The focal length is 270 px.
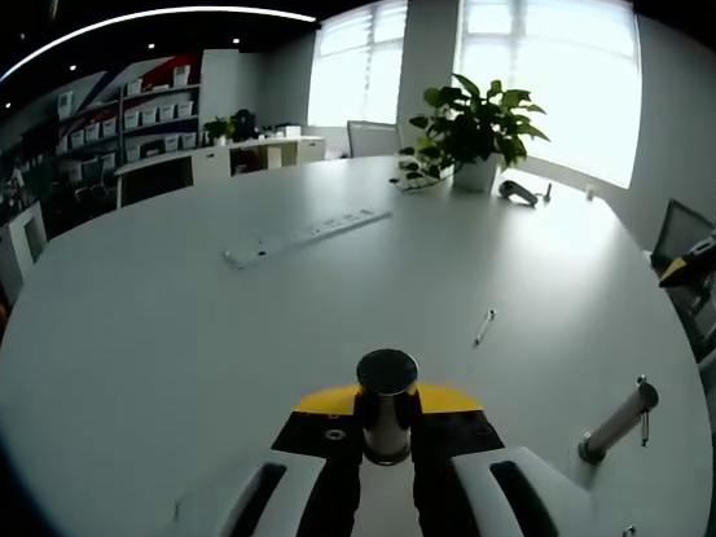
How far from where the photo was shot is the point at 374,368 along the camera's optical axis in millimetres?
90

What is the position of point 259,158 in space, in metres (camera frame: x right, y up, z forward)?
(-1.352, 1.470, 3.342)

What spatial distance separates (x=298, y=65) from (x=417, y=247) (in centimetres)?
470.5

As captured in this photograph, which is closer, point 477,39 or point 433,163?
point 433,163

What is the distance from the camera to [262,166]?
336.7 cm

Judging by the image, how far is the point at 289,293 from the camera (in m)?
0.27

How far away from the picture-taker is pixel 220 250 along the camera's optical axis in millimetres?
341

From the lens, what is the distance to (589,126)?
4.540ft

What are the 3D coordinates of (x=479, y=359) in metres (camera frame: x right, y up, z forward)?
(0.097, -0.074, 0.197)

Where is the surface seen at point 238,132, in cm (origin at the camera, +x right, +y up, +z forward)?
(-152.1, 167.6, 290.6)

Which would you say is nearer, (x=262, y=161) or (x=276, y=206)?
(x=276, y=206)

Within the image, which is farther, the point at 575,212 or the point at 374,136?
the point at 374,136

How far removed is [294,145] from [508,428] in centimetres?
322.3

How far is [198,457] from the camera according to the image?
11.5 cm

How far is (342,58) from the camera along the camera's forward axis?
2980 millimetres

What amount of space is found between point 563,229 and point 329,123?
3724 millimetres

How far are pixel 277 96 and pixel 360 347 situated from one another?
5217 mm

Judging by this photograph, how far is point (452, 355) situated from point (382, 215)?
324 mm

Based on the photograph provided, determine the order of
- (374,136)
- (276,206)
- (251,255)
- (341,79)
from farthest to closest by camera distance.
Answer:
(341,79), (374,136), (276,206), (251,255)

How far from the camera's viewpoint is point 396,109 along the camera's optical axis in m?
2.62

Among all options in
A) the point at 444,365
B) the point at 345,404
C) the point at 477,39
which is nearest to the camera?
the point at 345,404

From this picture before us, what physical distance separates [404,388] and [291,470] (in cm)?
4.5

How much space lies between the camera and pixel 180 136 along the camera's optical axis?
11.548ft
